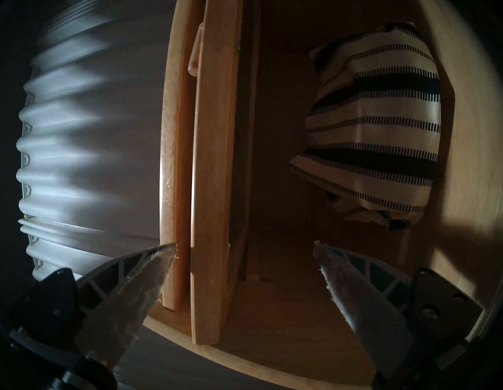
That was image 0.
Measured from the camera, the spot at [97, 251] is 101.0 cm away.
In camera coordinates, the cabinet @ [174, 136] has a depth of 12.8 cm.
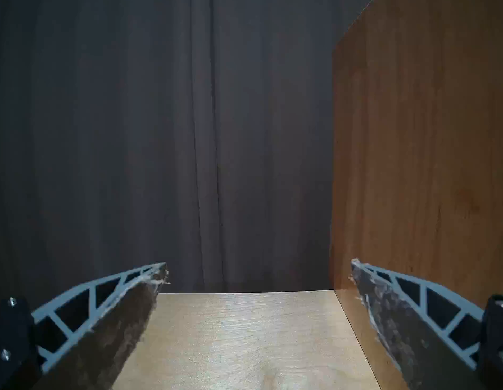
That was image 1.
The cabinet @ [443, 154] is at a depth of 14.9 cm.
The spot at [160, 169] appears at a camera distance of 92.8 cm.
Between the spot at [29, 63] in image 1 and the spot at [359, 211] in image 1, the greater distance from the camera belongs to the spot at [29, 63] in image 1.
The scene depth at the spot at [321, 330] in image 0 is 13.1 cm.
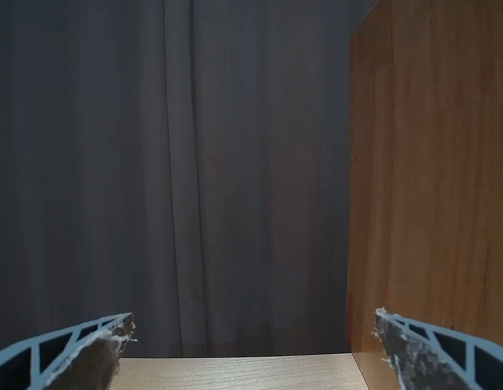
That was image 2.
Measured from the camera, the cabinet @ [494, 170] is 15.2 cm away.
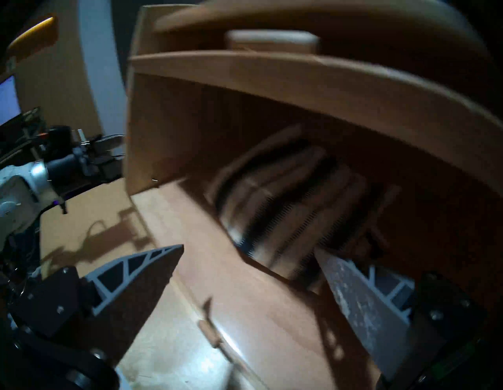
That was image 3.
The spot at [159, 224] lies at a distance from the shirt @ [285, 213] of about 15.1 cm.
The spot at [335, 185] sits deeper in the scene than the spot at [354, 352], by 5.5 cm.
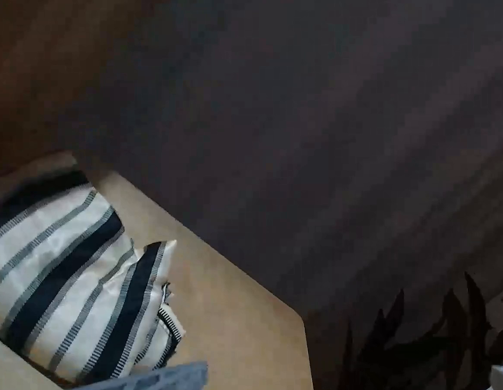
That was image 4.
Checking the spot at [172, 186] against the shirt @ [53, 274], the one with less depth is the shirt @ [53, 274].
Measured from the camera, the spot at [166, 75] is 103.1 cm away.
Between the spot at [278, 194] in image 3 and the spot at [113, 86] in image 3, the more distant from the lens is the spot at [113, 86] in image 3.
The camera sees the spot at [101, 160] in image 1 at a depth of 93.2 cm.
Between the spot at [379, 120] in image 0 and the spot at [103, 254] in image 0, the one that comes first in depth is the spot at [379, 120] in image 0.
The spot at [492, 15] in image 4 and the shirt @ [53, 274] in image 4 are 112.1 cm apart.
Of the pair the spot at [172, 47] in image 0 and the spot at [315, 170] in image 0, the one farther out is the spot at [315, 170] in image 0.
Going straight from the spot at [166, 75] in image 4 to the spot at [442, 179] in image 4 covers 75.2 cm.
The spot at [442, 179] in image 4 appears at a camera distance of 110.4 cm.
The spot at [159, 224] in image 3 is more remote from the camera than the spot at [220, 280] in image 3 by 5.1 cm.
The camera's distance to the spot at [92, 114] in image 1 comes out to 90.3 cm.
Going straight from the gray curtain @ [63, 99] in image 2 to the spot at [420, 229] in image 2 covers 97.4 cm.
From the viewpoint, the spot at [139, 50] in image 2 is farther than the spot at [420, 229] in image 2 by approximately 66.5 cm.
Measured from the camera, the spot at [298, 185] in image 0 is 38.7 cm away.
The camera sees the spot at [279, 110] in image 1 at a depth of 89.0 cm.
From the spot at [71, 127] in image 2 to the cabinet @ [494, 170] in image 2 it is 99.4 cm.
